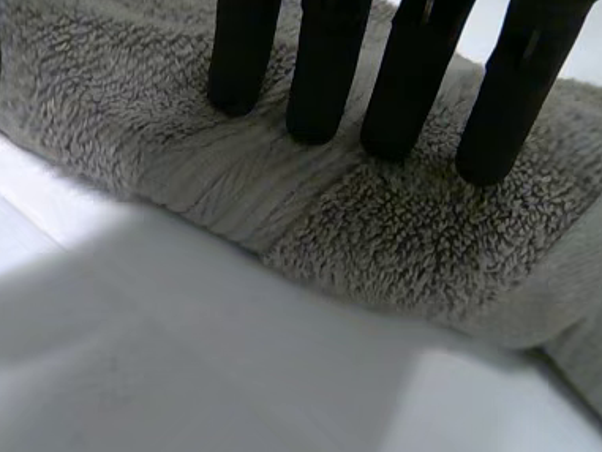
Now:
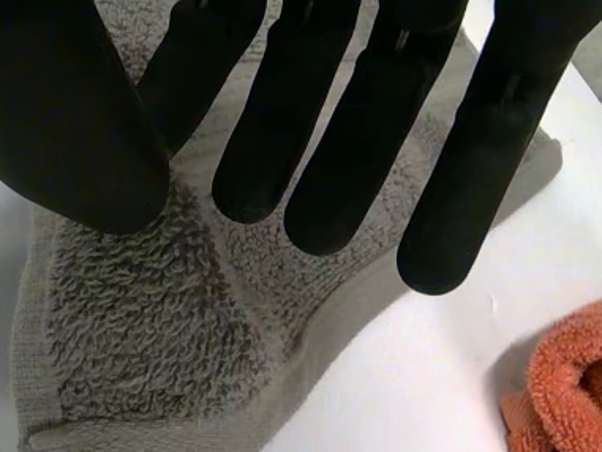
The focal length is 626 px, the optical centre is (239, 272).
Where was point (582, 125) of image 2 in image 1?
out of view
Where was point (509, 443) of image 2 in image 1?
out of view
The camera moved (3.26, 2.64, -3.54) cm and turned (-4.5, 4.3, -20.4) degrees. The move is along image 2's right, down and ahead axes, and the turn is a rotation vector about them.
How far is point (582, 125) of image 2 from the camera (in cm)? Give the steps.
In image 1: out of view, so can't triangulate
Depth by eye ≈ 49.3 cm
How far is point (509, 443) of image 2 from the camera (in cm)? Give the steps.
In image 1: out of view, so can't triangulate
Depth by eye ≈ 24.1 cm
